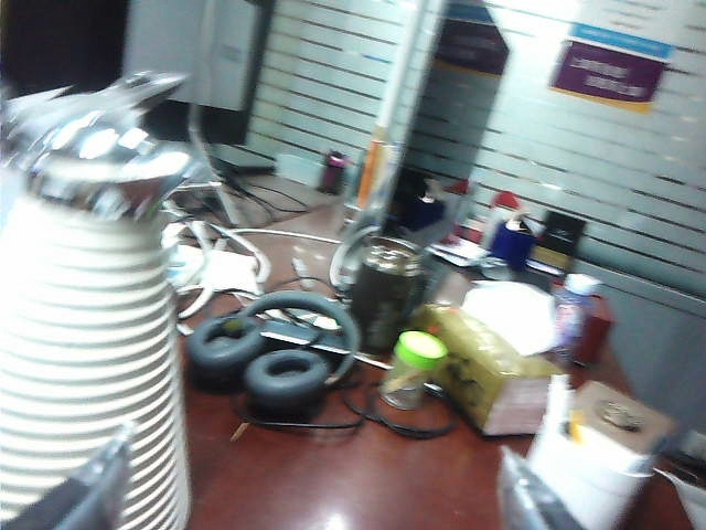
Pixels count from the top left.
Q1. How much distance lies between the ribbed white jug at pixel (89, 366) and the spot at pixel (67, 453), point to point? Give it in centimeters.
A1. 4.9cm

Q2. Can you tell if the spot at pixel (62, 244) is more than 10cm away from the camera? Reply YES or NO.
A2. YES

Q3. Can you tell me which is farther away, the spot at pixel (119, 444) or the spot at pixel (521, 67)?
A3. the spot at pixel (521, 67)

